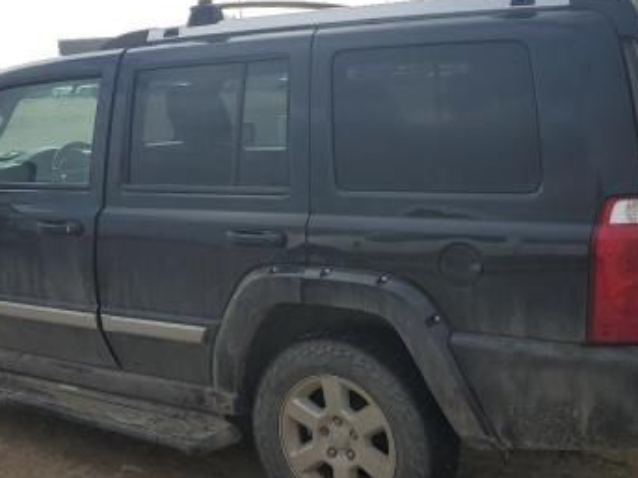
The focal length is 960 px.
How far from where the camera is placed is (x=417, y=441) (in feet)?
11.0

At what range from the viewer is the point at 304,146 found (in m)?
3.58

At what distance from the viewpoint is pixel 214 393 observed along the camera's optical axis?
3908mm

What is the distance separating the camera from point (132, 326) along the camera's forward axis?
4.07 meters

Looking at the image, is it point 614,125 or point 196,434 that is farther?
point 196,434

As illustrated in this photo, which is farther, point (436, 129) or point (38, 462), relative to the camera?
point (38, 462)

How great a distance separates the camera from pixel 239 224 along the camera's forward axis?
12.1 ft

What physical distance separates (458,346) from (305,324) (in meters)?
0.73

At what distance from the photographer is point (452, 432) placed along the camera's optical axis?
11.3ft

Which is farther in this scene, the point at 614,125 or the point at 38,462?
the point at 38,462

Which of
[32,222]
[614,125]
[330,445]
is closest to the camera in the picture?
[614,125]

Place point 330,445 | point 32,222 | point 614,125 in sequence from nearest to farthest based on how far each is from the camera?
point 614,125
point 330,445
point 32,222

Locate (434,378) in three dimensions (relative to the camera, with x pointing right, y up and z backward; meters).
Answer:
(0.39, -0.48, -3.25)

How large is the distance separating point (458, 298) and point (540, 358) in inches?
13.2

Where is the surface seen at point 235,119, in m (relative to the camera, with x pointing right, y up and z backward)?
(-0.33, 0.47, -3.81)

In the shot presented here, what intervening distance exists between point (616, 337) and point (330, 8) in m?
1.77

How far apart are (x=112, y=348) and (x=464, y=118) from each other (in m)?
1.92

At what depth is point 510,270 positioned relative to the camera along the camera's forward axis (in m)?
3.11

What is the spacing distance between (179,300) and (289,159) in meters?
0.78

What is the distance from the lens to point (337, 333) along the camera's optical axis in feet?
11.7

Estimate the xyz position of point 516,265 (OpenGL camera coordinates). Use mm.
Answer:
(634, -84, -3091)

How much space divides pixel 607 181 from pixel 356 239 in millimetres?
891

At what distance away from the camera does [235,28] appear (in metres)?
3.92
